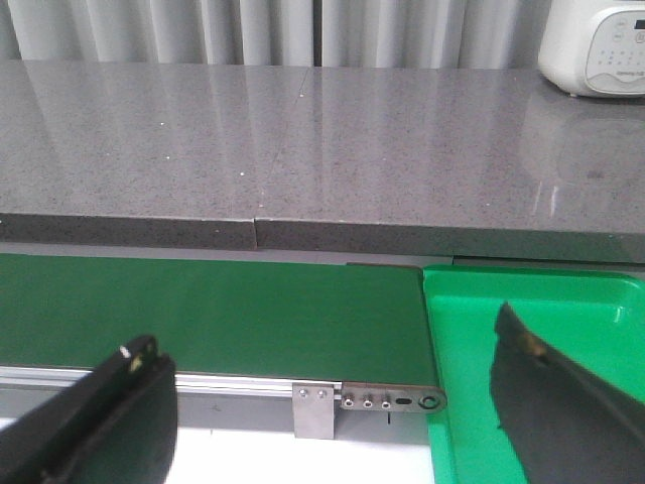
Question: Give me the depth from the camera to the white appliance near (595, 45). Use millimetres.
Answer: 800

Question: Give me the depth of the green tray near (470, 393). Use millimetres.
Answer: 467

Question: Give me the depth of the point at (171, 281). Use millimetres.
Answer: 495

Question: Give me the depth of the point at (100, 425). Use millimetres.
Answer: 85

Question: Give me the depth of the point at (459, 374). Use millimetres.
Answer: 486

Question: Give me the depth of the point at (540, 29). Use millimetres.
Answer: 1041

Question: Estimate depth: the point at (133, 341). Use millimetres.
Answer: 106

